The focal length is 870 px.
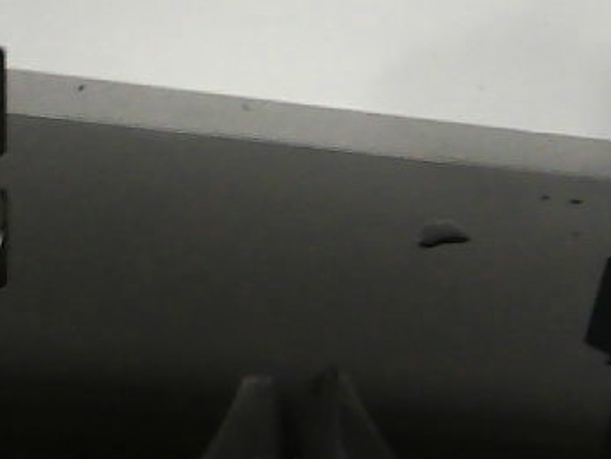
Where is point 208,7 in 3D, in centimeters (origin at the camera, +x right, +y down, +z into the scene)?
(-6.1, -13.9, 54.3)

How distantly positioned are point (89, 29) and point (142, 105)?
67 mm

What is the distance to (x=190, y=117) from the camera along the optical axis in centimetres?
51.4

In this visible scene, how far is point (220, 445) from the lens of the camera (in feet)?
0.309

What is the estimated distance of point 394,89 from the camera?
576mm

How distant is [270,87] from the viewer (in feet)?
1.868

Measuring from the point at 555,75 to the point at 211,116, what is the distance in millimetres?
231

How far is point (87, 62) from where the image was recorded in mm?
553

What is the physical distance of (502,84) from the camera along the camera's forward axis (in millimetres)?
578

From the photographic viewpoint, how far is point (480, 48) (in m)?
0.566

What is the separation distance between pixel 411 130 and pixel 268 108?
0.092m

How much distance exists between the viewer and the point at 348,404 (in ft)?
0.345

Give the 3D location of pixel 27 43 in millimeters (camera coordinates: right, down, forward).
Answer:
(-175, -117, 545)

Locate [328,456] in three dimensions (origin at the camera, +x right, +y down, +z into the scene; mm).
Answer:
(2, 24, 92)

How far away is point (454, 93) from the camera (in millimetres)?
579
